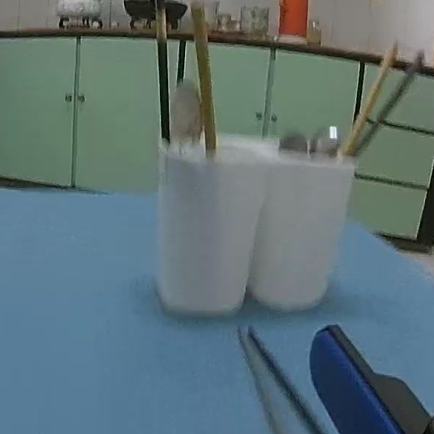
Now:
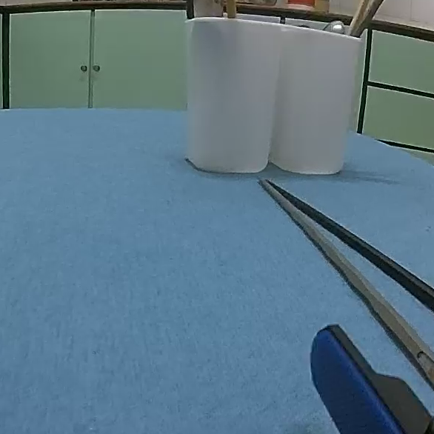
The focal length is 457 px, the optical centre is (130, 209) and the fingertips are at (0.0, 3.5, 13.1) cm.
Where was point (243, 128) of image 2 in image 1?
[219, 269]
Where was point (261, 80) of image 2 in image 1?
[240, 220]
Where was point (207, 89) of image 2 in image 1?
[182, 230]
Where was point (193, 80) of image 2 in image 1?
[166, 212]
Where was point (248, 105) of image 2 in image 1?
[222, 249]
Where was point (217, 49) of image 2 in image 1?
[193, 189]
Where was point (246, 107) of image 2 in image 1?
[219, 250]
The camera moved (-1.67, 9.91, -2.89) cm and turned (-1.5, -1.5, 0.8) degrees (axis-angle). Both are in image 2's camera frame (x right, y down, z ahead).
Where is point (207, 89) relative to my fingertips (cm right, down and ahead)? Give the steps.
Same point in image 1: (182, 230)
Lens distortion: small
Without the rotation = (182, 230) rotated by (1.5, 1.5, -0.8) degrees = (194, 217)
Shift in y = 217 - 89 = 128 px
Pixels from centre = 217 - 209 = 8 px
Depth = (focal length * move down - pixels from centre * move ahead) / shift = (457 * 9.91 - 8 * (-2.89)) / 128 = (4528.87 - (-23.12)) / 128 = 4551.99 / 128 = 35.6 cm
Right of the camera ≈ 6.2 cm
Down from the camera ≈ -9.6 cm
From the fingertips = (right, down, depth) - fingertips = (6.2, -9.6, 35.6) - (0.0, 3.5, 13.1) = (6.2, -13.1, 22.5) cm
Is that point where the fingertips would close? no
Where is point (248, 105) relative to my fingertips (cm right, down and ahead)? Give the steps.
Same point in image 1: (222, 249)
Lens distortion: small
Without the rotation = (222, 249) rotated by (1.5, 1.5, -0.8) degrees = (235, 236)
Shift in y = 236 - 105 = 131 px
Pixels from centre = 236 - 209 = 27 px
Depth = (focal length * move down - pixels from centre * move ahead) / shift = (457 * 9.91 - 27 * (-2.89)) / 131 = (4528.87 - (-78.03)) / 131 = 4606.9 / 131 = 35.2 cm
Right of the camera ≈ 9.5 cm
Down from the camera ≈ -8.3 cm
From the fingertips = (right, down, depth) - fingertips = (9.5, -8.3, 35.2) - (0.0, 3.5, 13.1) = (9.5, -11.8, 22.1) cm
Is that point where the fingertips would close? no
